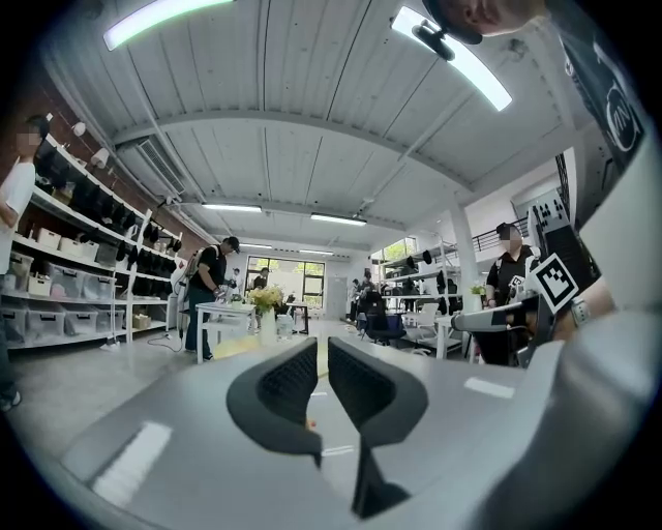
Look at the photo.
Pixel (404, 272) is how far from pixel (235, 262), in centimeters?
516 cm
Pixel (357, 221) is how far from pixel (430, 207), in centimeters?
176 cm
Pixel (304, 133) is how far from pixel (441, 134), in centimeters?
177 cm
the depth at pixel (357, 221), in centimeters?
321 cm
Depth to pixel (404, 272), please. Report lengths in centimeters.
343 cm
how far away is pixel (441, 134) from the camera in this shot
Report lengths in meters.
1.39 m
